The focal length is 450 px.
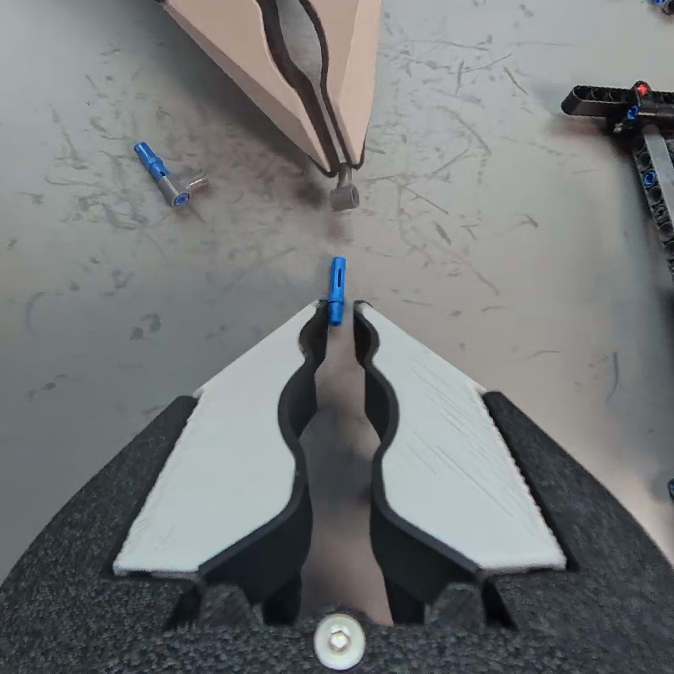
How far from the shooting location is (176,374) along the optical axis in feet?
0.48

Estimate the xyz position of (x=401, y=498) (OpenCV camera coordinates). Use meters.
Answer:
(0.010, 0.026, 0.072)

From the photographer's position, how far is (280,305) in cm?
15.5

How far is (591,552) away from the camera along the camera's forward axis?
64 mm

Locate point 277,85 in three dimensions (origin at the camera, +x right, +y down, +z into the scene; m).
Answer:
(-0.018, -0.073, 0.134)

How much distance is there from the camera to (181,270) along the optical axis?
0.500ft

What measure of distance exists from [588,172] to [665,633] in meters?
0.18

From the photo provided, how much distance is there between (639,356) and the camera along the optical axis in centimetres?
17.4

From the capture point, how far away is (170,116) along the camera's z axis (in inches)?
6.38

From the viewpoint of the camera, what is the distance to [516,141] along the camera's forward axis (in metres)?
0.18

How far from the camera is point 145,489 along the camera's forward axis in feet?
0.24

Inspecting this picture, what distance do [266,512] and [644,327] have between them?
0.17 metres

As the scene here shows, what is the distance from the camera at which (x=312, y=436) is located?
0.15 m

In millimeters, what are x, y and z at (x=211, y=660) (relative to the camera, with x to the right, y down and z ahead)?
(-14, 36, 49)

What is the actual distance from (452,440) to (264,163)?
12.4 centimetres
